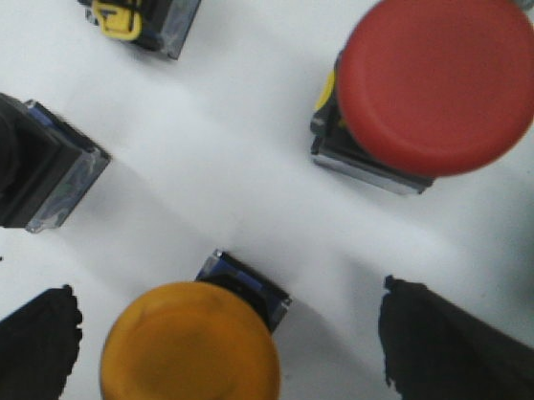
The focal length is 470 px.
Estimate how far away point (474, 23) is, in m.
0.09
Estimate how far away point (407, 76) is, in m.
0.09
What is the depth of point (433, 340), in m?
0.09
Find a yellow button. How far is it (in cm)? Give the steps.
Position in the image: (190, 372)
Endpoints: (104, 344), (280, 367)
Size in the image = sqrt((280 - 104)^2 + (367 - 344)^2) = 177 px
Actual size: about 3.7 cm
Distance from the camera = focal length * actual size / size in the image = 470 * 3.7 / 177 = 9.8 cm
